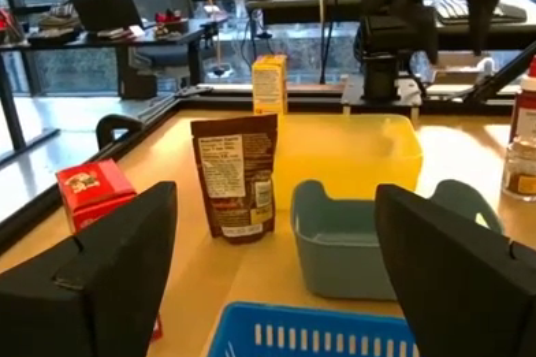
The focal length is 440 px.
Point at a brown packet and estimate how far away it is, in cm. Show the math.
Position in the image: (234, 141)
Endpoints: (200, 183), (271, 177)
Span in the image = √((271 − 200)² + (183 − 177)²) = 71 px
True span ≈ 6.7 cm
Distance = focal length × true span / span in the image = 440 × 6.7 / 71 = 41.5 cm
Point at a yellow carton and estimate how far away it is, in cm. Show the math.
Position in the image: (271, 66)
Endpoints: (252, 84), (286, 84)
Span in the image = 286 − 252 = 34 px
True span ≈ 4.6 cm
Distance = focal length × true span / span in the image = 440 × 4.6 / 34 = 59.5 cm
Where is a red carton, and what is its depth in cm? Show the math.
Position in the image: (97, 190)
Endpoints: (65, 203), (120, 171)
Span in the image = √((120 − 65)² + (203 − 171)²) = 64 px
True span ≈ 4.3 cm
Distance = focal length × true span / span in the image = 440 × 4.3 / 64 = 29.6 cm
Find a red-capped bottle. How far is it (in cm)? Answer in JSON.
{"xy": [532, 99], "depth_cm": 54.0}
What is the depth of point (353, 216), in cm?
41.6
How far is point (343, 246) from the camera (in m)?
0.322
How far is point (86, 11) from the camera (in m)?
2.231
